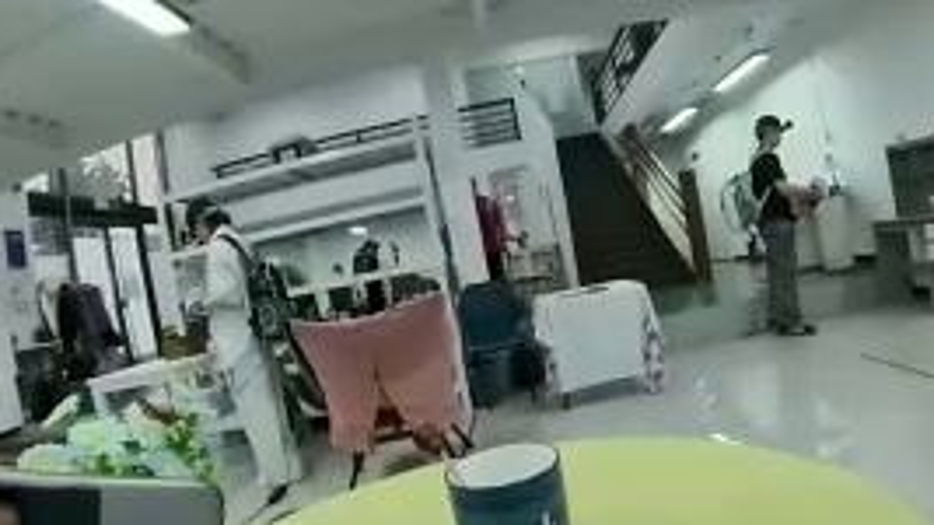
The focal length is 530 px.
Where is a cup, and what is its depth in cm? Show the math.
Pixel: (508, 498)
Endpoints: (451, 503), (562, 494)
Apparent size = sqrt((562 - 451)^2 + (503 - 494)^2) = 111 px
True size: about 7.4 cm
Depth = focal length * true size / apparent size = 530 * 7.4 / 111 = 35.3 cm
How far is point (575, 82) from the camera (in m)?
5.66
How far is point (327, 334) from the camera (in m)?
2.16
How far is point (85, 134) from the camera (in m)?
4.21
